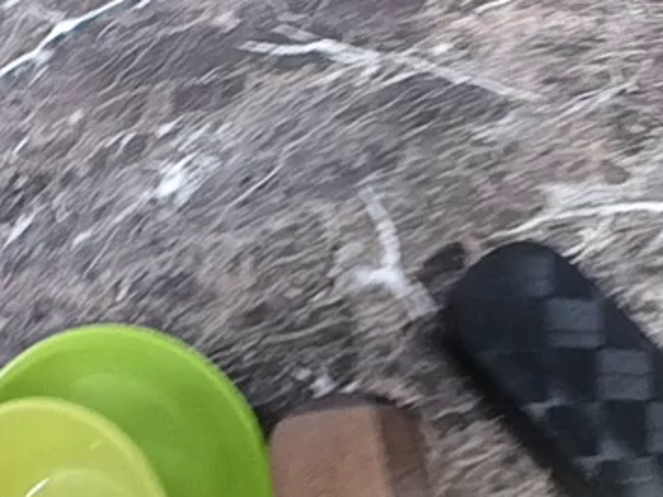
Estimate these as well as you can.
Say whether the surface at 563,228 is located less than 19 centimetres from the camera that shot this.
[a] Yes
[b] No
[b] No
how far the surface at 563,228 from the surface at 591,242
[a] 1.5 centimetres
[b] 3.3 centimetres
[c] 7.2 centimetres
[a] 1.5 centimetres
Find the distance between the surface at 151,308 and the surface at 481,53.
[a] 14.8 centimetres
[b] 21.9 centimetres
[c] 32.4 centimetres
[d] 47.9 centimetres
[b] 21.9 centimetres
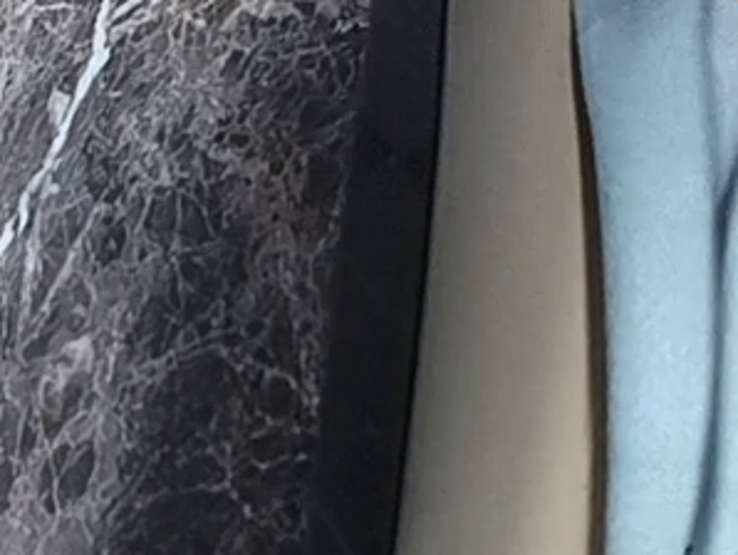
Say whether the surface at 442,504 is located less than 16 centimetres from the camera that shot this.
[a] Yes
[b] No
[a] Yes
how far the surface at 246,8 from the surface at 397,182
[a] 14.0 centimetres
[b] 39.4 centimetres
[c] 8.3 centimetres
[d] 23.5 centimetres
[a] 14.0 centimetres
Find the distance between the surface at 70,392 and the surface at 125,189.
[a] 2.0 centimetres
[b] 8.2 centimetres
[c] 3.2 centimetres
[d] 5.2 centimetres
[d] 5.2 centimetres
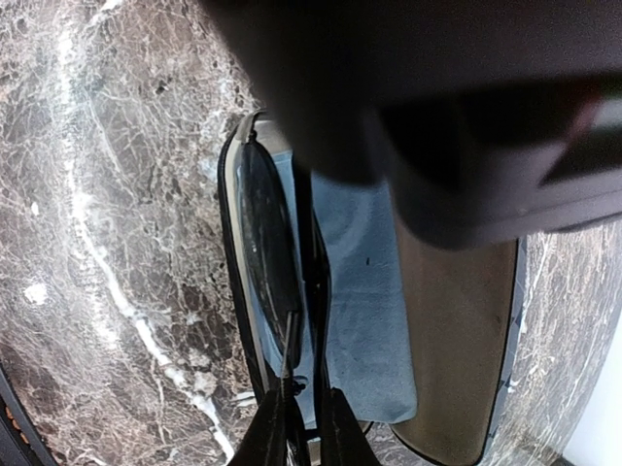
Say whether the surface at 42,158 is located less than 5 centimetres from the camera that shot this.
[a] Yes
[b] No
[b] No
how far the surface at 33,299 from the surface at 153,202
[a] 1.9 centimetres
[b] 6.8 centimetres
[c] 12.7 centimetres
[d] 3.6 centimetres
[b] 6.8 centimetres
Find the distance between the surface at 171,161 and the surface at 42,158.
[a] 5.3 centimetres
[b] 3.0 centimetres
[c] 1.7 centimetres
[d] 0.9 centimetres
[a] 5.3 centimetres
